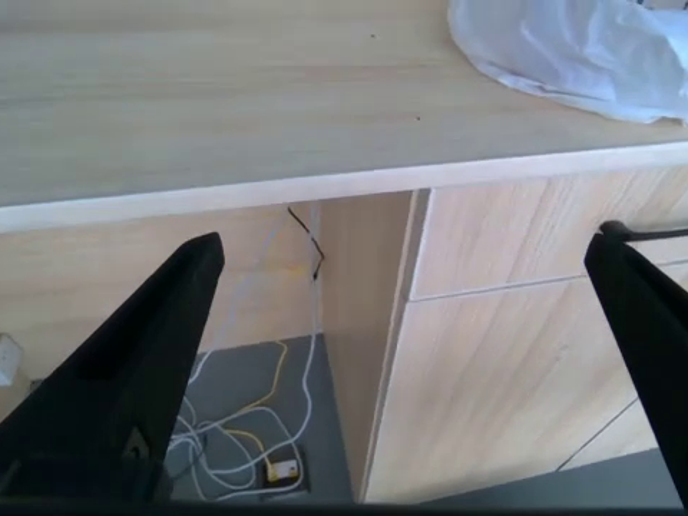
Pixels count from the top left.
Question: Checking: how far is the shopping bag at [632, 58] from my camera right now?
Answer: 31.7 cm.

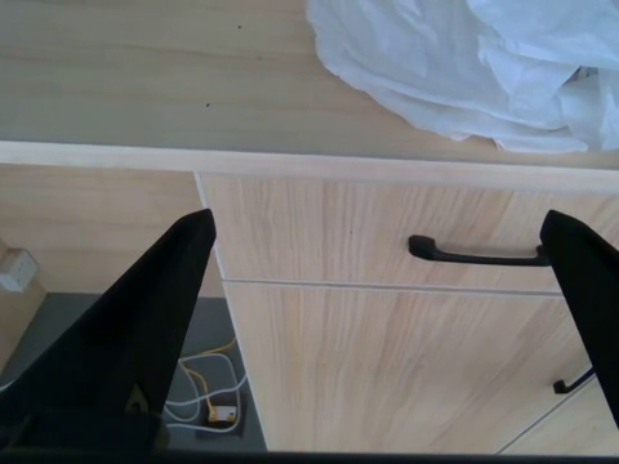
Question: Checking: how far is the point at [368, 56] from my camera right now?
Answer: 30.6 cm.

